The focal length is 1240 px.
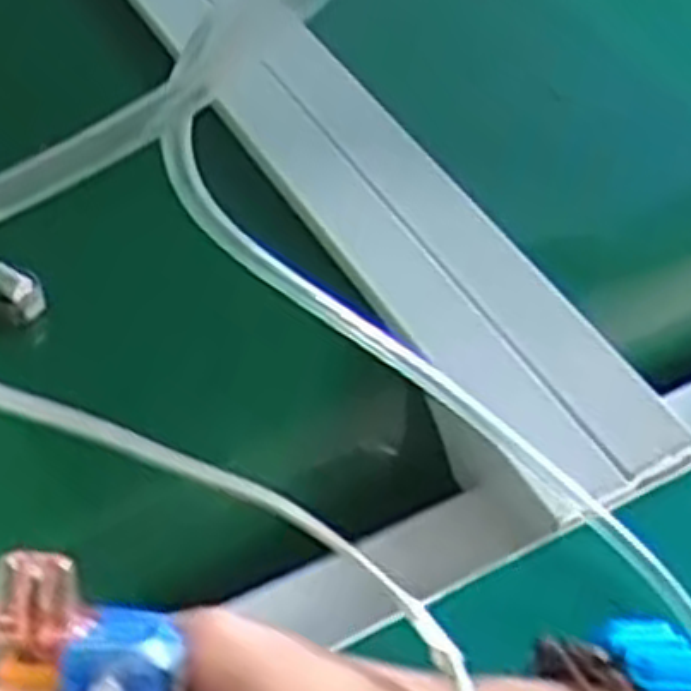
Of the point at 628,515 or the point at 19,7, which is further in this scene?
the point at 19,7

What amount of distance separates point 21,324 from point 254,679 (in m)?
0.332

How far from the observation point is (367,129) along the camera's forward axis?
2.262 ft

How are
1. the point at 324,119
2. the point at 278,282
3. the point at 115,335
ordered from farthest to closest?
the point at 324,119 > the point at 115,335 > the point at 278,282

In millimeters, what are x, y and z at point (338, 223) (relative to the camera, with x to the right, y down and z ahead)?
(-3, -63, 639)

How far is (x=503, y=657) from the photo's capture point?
48.2cm

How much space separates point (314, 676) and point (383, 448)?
1.083 feet

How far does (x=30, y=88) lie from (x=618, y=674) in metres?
0.543

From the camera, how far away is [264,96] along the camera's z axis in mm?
714

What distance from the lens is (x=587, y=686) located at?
1.129 feet

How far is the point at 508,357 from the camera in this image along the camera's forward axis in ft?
1.879

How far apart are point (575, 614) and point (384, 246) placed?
22.0 centimetres

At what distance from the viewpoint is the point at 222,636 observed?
1.059 feet

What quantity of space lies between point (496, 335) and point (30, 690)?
320 mm

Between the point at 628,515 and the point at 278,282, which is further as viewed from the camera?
the point at 628,515

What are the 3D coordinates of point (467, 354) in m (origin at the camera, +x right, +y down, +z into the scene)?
(0.057, 0.004, 0.578)

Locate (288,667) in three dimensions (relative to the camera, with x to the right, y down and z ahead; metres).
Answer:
(-0.014, 0.083, 0.323)

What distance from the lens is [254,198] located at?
68.8 centimetres

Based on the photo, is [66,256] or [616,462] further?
[66,256]

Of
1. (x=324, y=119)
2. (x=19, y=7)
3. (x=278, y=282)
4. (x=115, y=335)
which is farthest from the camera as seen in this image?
(x=19, y=7)

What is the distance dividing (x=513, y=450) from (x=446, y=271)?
0.454 ft

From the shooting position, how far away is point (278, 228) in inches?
26.69

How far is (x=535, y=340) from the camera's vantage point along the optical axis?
57.5 cm
